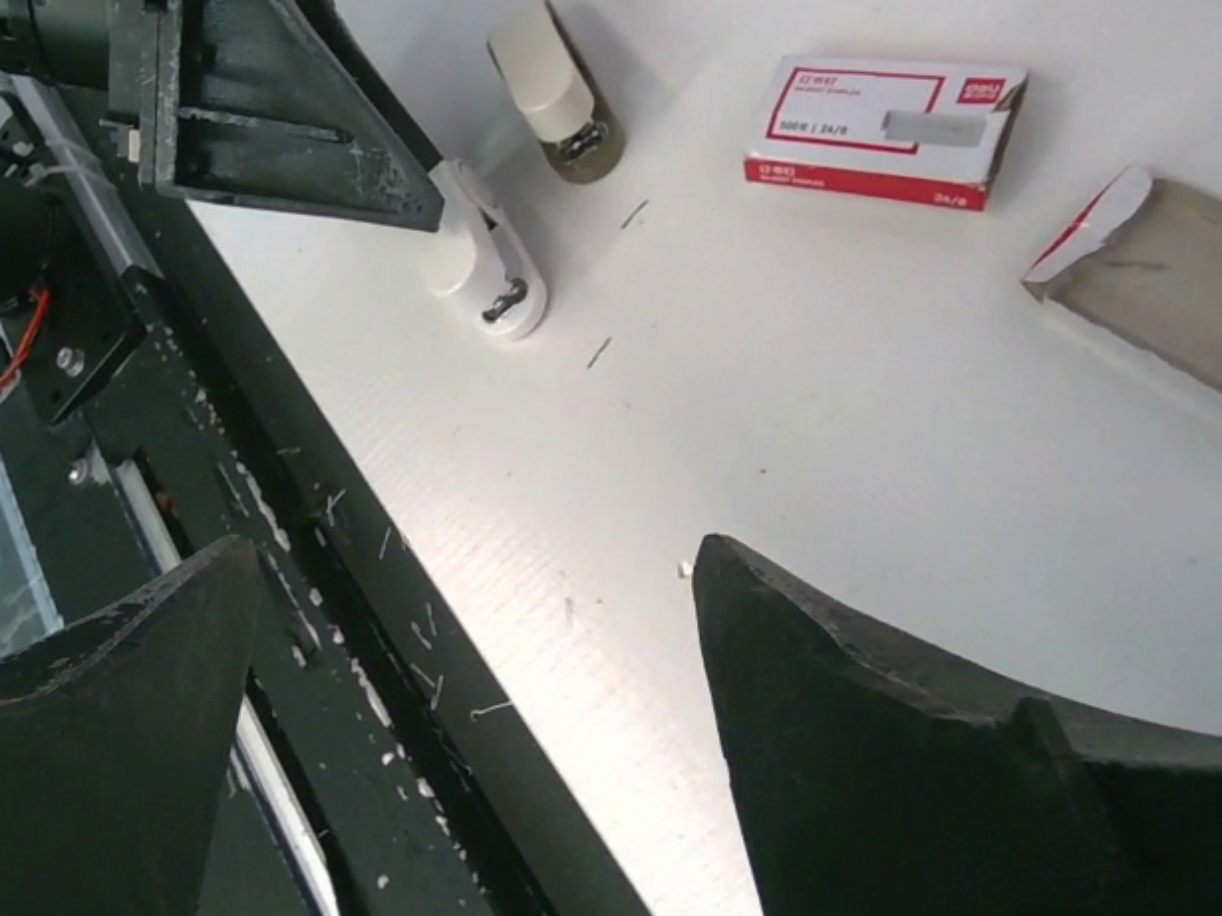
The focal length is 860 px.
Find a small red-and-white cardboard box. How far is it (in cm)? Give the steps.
Location: (885, 130)
Opposite edges: (765, 108), (1005, 140)
Size in the image = √((1005 - 765)² + (140 - 108)²) = 242 px
Real size ≈ 6.5 cm
Depth = focal length × real size / size in the image = 860 × 6.5 / 242 = 23.1 cm
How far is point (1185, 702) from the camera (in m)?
0.193
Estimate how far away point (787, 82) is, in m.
0.256
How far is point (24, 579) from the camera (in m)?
0.398
